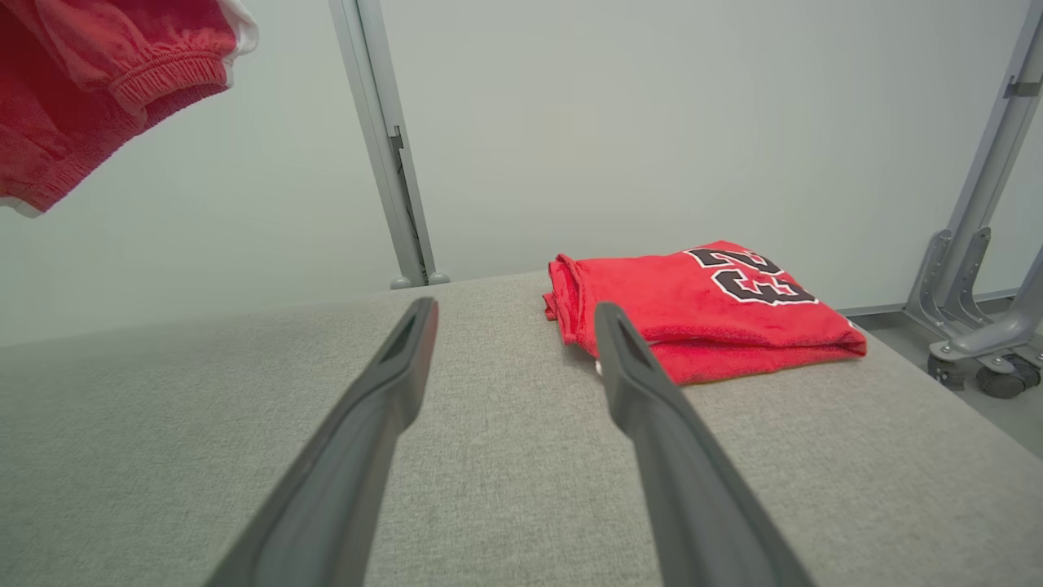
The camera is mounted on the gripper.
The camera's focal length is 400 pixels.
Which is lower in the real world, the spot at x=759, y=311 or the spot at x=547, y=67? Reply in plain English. The one that's lower is the spot at x=759, y=311.
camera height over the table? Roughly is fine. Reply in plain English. The camera is 196 millimeters above the table.
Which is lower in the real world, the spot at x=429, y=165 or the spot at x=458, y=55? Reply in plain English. The one that's lower is the spot at x=429, y=165.
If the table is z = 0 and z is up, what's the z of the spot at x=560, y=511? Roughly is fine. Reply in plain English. The spot at x=560, y=511 is 0 millimeters above the table.
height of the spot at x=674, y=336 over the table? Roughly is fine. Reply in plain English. Relative to the table, the height of the spot at x=674, y=336 is 23 millimeters.
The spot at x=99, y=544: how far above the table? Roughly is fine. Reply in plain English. The spot at x=99, y=544 is 0 millimeters above the table.
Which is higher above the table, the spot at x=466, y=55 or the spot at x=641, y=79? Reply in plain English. Of the spot at x=466, y=55 and the spot at x=641, y=79, the spot at x=466, y=55 is higher.
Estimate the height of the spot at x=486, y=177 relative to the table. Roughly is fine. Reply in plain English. Measured up from the table, the spot at x=486, y=177 is at 32 millimeters.
